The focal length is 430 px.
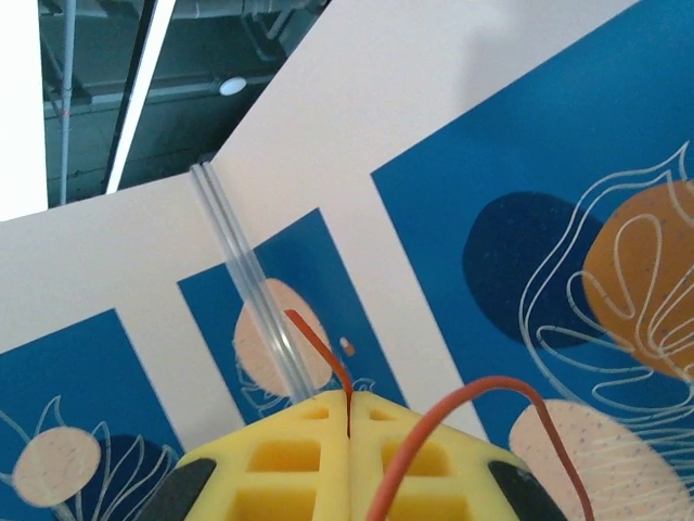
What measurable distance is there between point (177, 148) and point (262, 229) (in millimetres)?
3241

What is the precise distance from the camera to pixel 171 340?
737mm

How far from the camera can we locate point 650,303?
34.0cm

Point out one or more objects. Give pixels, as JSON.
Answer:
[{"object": "thin orange-red wire", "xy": [323, 345]}]

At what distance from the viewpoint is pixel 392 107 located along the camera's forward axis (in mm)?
464

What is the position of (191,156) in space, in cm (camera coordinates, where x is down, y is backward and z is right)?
(-94.1, -385.5, -139.3)

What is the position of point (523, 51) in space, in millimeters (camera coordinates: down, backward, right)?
(-171, -345, 146)

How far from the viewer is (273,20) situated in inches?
107.29

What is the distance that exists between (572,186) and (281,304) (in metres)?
0.58

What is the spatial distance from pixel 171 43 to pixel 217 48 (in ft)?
0.97

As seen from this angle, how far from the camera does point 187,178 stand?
2.692 ft

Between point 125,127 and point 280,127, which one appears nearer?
point 280,127

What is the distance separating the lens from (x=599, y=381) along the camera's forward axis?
1.296 feet

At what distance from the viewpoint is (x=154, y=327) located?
72.6cm

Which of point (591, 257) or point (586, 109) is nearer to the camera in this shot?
point (586, 109)

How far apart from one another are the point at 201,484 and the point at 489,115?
0.40m

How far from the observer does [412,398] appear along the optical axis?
2.024 ft
